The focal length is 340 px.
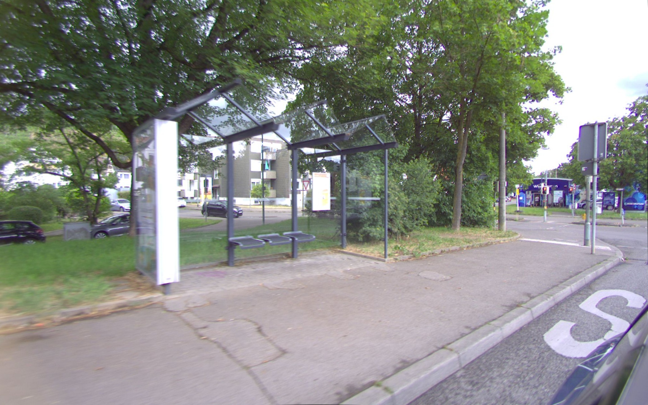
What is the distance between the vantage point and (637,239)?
44.5 feet

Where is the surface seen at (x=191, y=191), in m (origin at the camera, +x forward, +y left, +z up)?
(54.75, 21.01, 1.10)

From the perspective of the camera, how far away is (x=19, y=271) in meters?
4.85

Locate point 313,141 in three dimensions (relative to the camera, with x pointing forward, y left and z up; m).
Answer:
(6.68, 0.12, 1.10)

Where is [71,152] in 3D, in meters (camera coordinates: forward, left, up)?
(10.48, 7.78, 1.39)

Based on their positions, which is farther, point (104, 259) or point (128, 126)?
point (128, 126)

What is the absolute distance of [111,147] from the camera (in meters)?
22.3

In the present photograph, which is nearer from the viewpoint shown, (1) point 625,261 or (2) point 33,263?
(2) point 33,263

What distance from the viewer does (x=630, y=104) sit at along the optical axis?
121 ft

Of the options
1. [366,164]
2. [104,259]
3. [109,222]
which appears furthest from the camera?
[109,222]

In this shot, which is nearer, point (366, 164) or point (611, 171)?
point (366, 164)

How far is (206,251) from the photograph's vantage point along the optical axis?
667 centimetres

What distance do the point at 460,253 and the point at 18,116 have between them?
49.2ft

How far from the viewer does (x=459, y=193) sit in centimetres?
1315

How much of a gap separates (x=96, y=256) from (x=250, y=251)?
9.95ft

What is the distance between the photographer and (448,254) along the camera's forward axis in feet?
26.2

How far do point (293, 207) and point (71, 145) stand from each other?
807cm

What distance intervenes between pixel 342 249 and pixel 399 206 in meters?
1.94

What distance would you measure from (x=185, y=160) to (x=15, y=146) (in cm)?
1110

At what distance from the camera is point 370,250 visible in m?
7.75

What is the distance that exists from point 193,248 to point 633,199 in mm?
49678

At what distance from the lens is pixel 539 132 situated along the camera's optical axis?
17.6 meters

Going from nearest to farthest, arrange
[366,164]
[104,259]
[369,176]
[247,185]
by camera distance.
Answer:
[104,259], [369,176], [366,164], [247,185]
